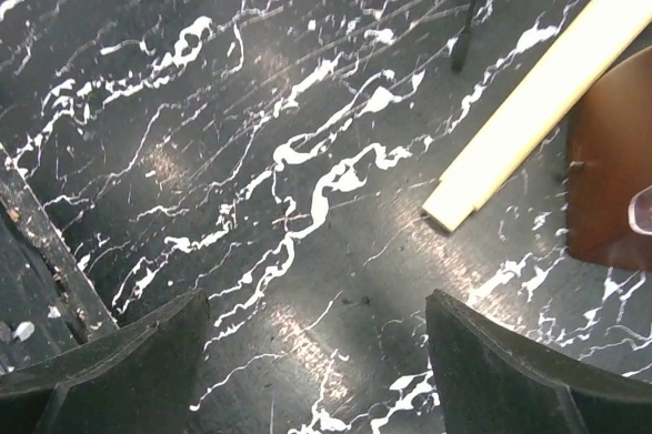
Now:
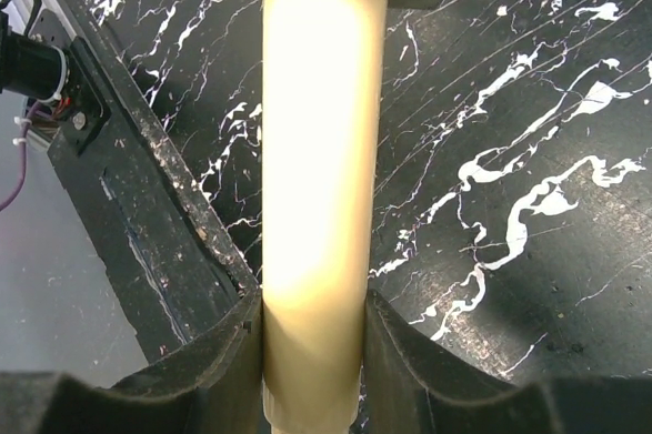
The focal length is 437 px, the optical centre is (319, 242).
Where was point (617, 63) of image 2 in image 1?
[392, 74]
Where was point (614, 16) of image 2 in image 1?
[391, 39]
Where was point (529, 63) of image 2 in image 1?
[331, 68]
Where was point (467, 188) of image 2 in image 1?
[280, 168]
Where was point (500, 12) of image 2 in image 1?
[310, 25]
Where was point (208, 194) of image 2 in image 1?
[24, 171]
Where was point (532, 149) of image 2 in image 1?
[332, 136]
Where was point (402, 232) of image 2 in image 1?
[223, 207]
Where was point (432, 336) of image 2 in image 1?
[247, 301]
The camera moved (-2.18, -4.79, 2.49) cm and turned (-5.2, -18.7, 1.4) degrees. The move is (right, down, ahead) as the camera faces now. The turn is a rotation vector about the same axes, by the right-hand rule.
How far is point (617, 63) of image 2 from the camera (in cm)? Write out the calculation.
In image 1: (392, 74)
Lens distortion: small
Without the rotation = (392, 74) rotated by (5.2, 18.7, -1.4) degrees = (555, -1)
Shift in y = -1 − 63 = -64 px
Pixels from centre = -1 − 242 = -243 px
Depth = (focal length × move down − pixels from centre × move ahead) / shift = (437 × (-4.79) − (-243) × 2.49) / (-64) = (-2093.23 − (-605.07)) / (-64) = -1488.16 / (-64) = 23.3 cm
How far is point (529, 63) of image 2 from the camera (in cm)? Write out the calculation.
In image 1: (331, 68)
Lens distortion: small
Without the rotation = (331, 68) rotated by (5.2, 18.7, -1.4) degrees = (479, 4)
Shift in y = 4 − 63 = -59 px
Pixels from centre = 4 − 242 = -238 px
Depth = (focal length × move down − pixels from centre × move ahead) / shift = (437 × (-4.79) − (-238) × 2.49) / (-59) = (-2093.23 − (-592.62)) / (-59) = -1500.61 / (-59) = 25.4 cm
